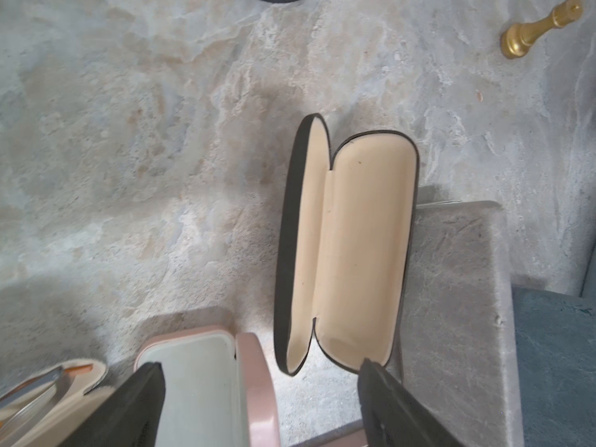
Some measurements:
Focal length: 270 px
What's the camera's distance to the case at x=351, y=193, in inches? 8.2 inches
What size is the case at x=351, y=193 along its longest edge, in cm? 15.8 centimetres
